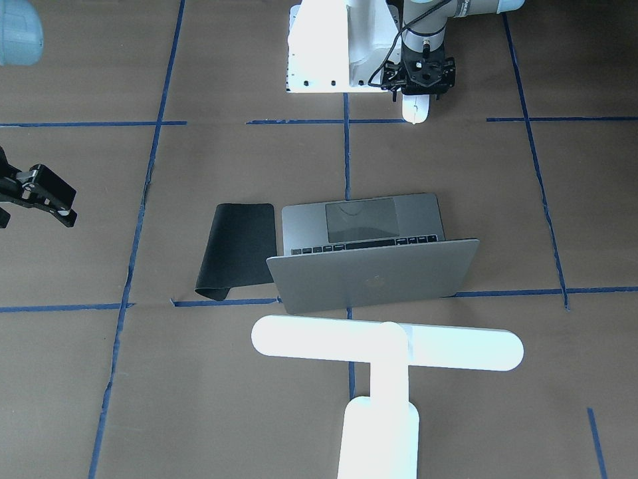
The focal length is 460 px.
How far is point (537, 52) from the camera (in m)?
1.113
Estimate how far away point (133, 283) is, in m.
0.832
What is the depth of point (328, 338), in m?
0.463
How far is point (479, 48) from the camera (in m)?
1.110
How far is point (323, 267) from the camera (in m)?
0.668
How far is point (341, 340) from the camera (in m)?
0.465
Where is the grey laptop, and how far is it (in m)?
(383, 253), 0.656 m
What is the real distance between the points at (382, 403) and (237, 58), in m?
0.915
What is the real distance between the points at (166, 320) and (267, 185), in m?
0.315
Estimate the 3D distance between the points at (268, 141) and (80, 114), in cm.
40.6
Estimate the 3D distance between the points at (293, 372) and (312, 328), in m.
0.349
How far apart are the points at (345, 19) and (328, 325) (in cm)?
69.3
